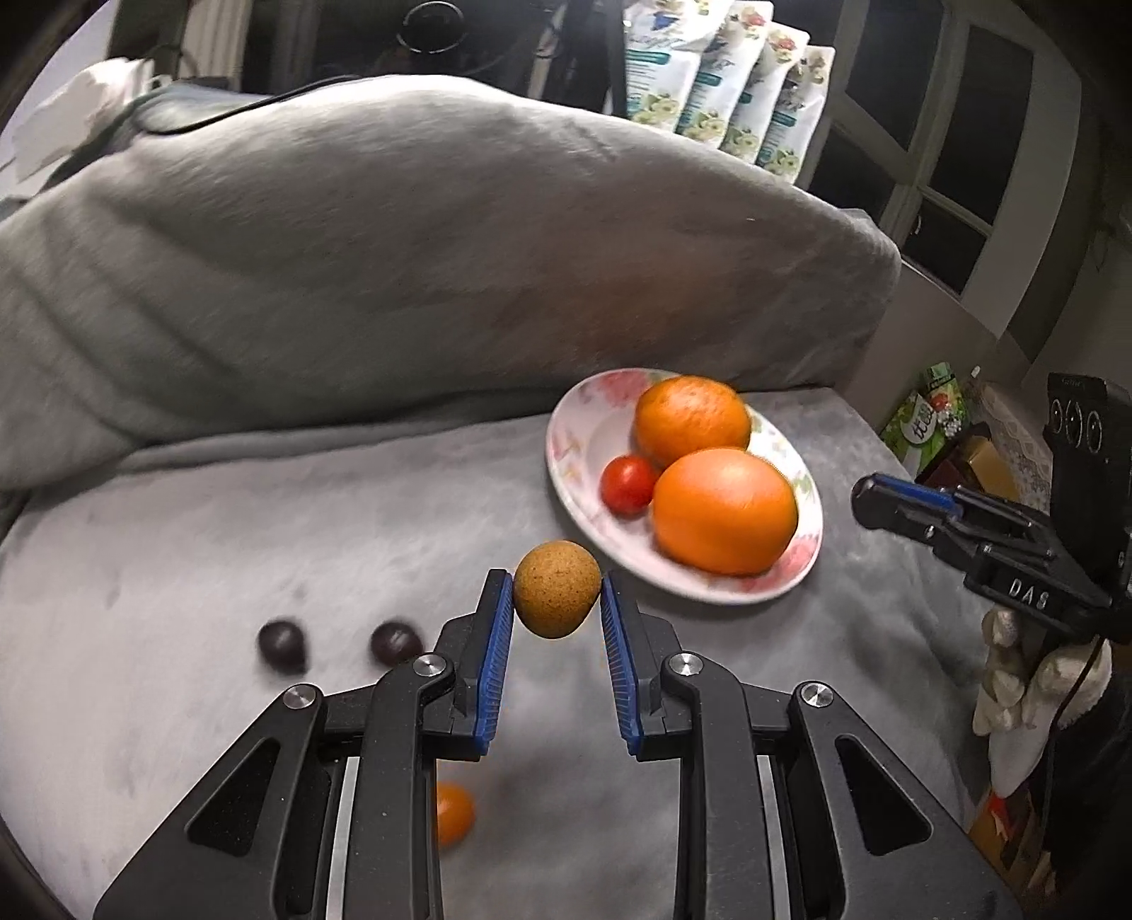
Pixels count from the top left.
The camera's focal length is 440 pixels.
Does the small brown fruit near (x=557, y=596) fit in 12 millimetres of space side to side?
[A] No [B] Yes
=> [A]
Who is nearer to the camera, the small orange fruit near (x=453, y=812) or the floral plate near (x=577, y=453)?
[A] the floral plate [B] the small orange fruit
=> [B]
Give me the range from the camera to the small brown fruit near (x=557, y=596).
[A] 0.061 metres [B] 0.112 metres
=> [B]
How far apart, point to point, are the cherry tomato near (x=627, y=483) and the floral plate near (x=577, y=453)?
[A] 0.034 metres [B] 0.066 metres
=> [A]
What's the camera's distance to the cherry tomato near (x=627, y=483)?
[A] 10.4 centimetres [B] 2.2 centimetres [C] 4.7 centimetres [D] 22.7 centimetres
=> [D]
